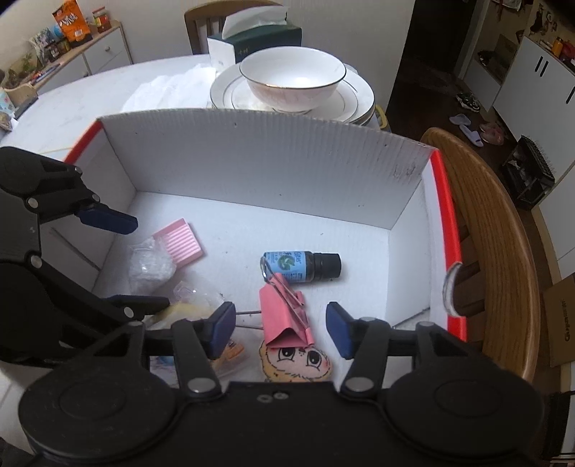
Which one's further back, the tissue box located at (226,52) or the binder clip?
The tissue box

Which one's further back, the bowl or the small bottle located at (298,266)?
The bowl

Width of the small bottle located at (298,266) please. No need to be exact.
About 1 inch

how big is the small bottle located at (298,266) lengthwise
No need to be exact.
About 2 inches

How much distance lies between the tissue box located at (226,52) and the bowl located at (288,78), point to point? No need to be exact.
About 6 inches

